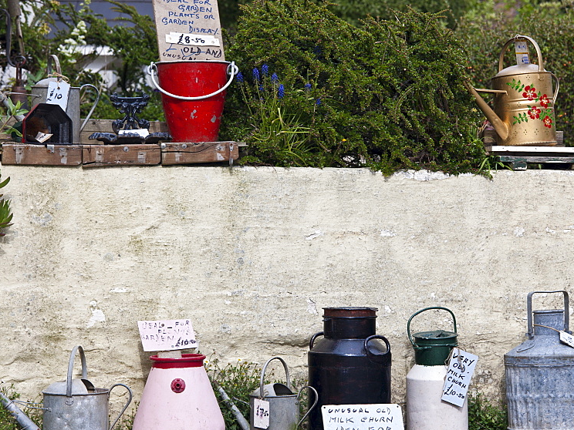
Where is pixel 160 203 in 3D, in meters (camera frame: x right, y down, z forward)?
(-0.73, -0.06, 9.53)

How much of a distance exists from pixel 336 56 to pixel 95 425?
305cm

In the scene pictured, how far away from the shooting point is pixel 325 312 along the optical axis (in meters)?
9.28

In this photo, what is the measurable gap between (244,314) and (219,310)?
15 centimetres

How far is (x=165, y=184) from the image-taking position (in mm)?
9541

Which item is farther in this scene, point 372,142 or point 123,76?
point 123,76

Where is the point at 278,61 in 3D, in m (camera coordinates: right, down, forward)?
(-0.06, -0.97, 10.45)

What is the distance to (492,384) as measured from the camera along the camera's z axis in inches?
400

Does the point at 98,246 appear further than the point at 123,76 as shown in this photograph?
No

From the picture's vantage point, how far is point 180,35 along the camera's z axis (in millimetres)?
10206

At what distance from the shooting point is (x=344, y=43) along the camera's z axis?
10.5m

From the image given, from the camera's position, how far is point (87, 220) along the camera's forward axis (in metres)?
9.36

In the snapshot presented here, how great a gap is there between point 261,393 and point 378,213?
1.53m

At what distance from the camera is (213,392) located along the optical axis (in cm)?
906

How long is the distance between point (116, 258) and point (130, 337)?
17.8 inches

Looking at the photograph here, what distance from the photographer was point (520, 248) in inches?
402

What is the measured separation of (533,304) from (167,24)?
284 cm

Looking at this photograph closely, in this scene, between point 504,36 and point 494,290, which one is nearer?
point 494,290

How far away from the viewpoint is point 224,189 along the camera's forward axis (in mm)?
9661

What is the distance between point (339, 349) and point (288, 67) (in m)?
2.08

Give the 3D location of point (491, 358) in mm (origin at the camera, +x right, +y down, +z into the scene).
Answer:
(1245, 878, 10152)
